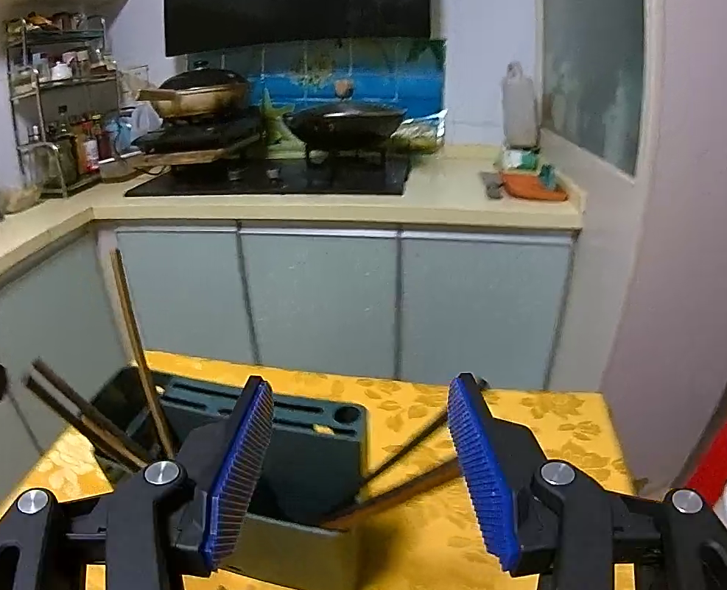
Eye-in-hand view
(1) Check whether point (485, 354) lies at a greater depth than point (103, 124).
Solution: Nope
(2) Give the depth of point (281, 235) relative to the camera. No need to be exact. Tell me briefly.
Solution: 1.0 metres, roughly.
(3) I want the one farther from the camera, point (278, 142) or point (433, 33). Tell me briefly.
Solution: Point (278, 142) is deeper.
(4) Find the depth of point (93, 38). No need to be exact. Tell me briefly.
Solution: 1.2 metres or so.
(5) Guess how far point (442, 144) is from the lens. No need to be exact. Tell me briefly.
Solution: 1.4 metres, roughly.
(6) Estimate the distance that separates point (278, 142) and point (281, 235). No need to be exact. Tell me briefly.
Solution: approx 0.6 metres
